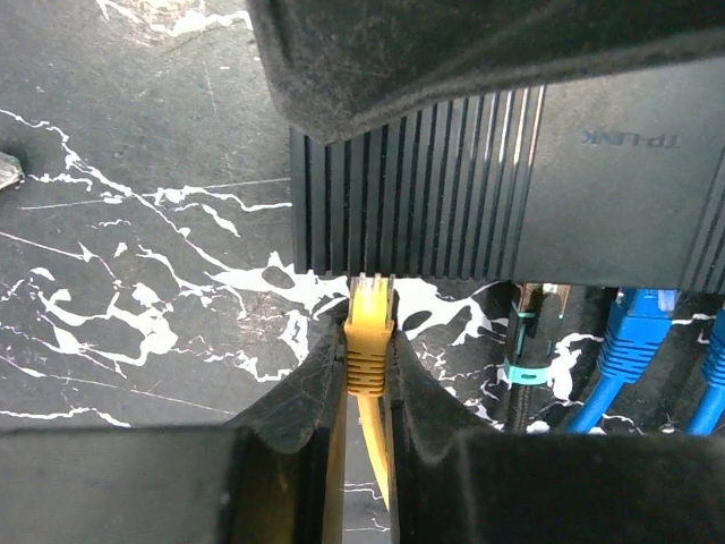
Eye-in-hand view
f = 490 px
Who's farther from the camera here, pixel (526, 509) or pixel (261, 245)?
Pixel (261, 245) is the more distant one.
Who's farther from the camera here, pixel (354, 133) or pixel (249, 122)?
Pixel (249, 122) is the more distant one.
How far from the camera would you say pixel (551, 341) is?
That's 12.3 cm.
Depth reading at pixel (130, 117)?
12.7 cm from the camera.
